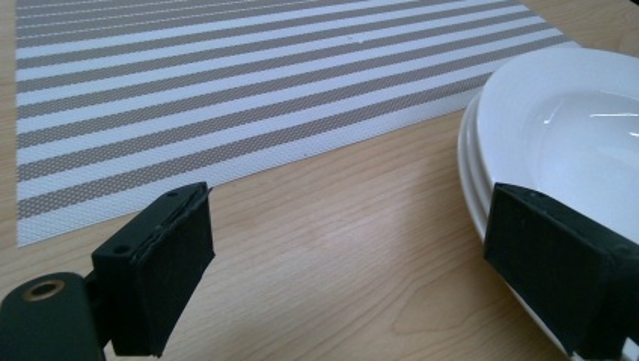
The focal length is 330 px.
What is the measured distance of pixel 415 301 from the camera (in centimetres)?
15.3

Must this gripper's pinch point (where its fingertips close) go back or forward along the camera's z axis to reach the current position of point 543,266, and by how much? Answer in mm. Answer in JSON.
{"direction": "back", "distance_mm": 40}

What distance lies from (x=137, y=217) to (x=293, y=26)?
23.6cm

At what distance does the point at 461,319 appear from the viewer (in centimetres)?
15.1

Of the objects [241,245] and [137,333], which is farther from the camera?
[241,245]

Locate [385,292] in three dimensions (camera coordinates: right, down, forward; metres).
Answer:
(0.032, 0.053, 0.154)

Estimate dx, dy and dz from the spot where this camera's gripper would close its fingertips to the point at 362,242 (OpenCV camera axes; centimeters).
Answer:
(1.2, 2.6, 5.5)

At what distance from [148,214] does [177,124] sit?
13.5 centimetres

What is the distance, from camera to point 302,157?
0.192 metres

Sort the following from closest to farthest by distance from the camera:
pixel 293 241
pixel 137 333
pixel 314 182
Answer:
pixel 137 333 < pixel 293 241 < pixel 314 182

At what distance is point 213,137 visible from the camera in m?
0.192

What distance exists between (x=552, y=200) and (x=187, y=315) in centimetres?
13.9

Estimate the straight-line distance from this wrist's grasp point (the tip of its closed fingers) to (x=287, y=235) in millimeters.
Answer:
62

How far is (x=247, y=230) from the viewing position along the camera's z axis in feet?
0.536

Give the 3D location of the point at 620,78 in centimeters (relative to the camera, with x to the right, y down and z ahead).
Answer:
(18.5, -6.2, 19.9)

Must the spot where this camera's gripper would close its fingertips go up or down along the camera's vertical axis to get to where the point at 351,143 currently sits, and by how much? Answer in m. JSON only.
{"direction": "up", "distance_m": 0.029}

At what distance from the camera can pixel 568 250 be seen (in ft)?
0.217

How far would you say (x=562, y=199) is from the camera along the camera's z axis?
0.177 metres

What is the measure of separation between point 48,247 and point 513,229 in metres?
0.185

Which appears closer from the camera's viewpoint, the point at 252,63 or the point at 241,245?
the point at 241,245

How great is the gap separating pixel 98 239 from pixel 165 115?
0.082 m

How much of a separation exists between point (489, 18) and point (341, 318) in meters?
0.328

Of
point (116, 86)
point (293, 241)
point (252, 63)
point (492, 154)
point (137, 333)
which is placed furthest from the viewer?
point (252, 63)

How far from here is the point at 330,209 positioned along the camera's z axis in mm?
175

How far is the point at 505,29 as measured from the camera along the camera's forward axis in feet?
1.039

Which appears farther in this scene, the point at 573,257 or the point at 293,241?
the point at 293,241

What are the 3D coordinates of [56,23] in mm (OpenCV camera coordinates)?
(-186, -112, 231)
